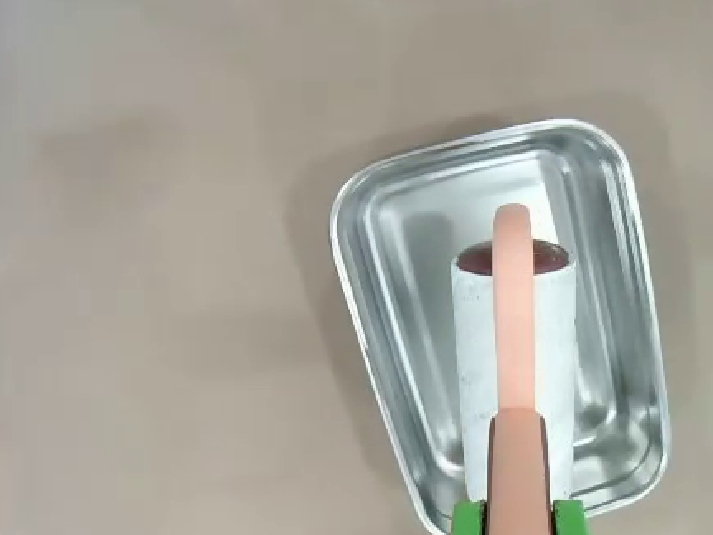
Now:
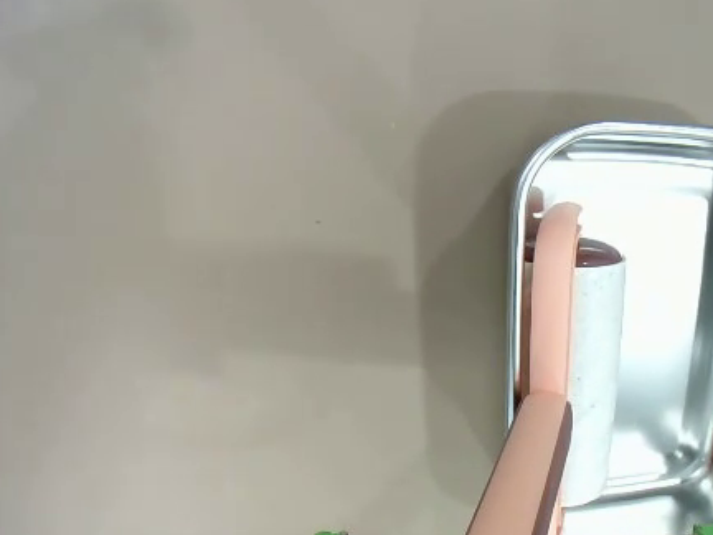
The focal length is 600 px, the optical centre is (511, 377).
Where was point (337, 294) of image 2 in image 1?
[253, 339]
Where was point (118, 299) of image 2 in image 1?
[100, 377]
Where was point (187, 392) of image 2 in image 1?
[165, 438]
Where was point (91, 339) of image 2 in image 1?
[88, 411]
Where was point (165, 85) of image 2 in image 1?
[95, 211]
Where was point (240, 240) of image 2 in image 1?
[174, 313]
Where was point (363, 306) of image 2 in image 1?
[275, 343]
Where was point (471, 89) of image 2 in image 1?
[310, 154]
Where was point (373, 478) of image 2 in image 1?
[322, 480]
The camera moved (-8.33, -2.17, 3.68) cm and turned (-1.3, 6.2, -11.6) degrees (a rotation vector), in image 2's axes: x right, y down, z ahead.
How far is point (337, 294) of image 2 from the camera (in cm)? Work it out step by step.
Match in image 1: (253, 339)
Lens distortion: too large to triangulate
Estimated depth ≈ 23.2 cm
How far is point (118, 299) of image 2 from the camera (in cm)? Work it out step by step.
Match in image 1: (100, 377)
Lens distortion: too large to triangulate
Estimated depth ≈ 21.1 cm
